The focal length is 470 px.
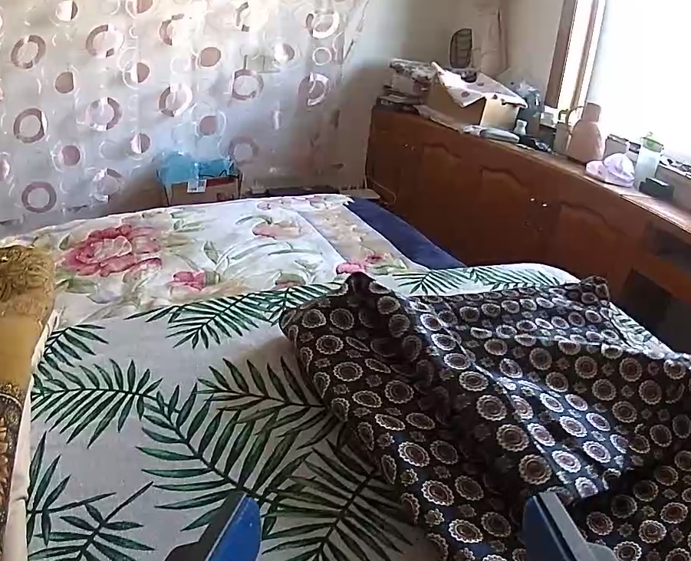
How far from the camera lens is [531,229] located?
144.2 cm

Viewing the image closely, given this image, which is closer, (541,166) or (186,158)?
(541,166)

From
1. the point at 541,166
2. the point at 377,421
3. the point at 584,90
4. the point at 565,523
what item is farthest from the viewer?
the point at 584,90

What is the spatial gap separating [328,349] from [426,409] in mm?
72

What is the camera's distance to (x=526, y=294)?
38.1 centimetres

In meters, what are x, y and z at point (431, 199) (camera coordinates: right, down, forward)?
(0.334, -0.330, 1.861)

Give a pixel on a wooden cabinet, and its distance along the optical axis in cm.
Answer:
[557, 207], 134.1 cm

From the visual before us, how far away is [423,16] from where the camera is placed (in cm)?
197.4

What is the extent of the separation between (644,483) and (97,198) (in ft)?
6.406

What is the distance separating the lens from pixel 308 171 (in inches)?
82.26

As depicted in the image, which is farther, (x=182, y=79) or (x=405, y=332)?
(x=182, y=79)

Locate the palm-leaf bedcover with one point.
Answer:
(265, 467)

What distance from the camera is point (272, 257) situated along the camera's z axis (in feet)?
3.478

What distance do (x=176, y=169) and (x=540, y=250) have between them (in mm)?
1354

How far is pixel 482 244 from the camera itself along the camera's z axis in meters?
1.649

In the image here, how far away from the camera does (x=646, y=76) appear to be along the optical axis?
134.7 cm

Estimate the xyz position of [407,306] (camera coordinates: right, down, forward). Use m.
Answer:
(0.039, 0.016, 0.301)

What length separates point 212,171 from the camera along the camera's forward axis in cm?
180.1

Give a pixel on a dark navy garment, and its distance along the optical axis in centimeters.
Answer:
[526, 421], 22.0 centimeters

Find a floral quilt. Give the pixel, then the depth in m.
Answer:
(219, 245), 1.100 m

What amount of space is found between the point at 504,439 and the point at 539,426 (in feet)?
0.083
